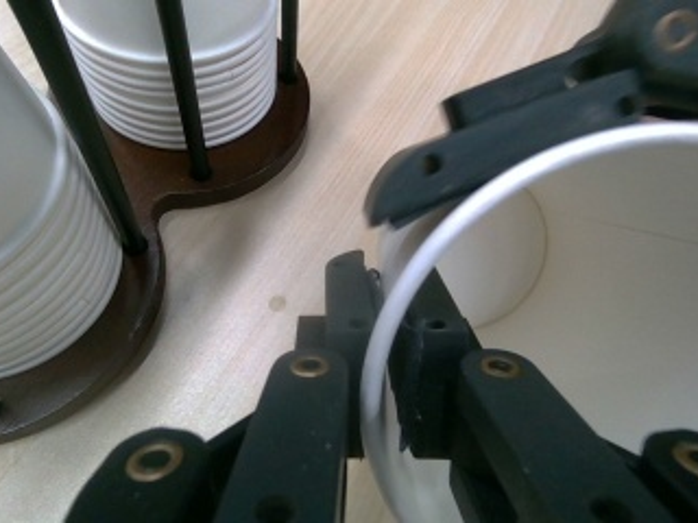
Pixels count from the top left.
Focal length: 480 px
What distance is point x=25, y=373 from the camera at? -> That's 13.7 centimeters.
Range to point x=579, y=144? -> Estimated at 6.5 centimeters.
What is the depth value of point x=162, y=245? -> Close to 17.6 centimeters.
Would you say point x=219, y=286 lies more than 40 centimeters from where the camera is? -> no
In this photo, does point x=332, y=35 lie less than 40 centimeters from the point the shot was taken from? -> yes
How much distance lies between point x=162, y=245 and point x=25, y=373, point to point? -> They're about 6.2 centimeters apart.
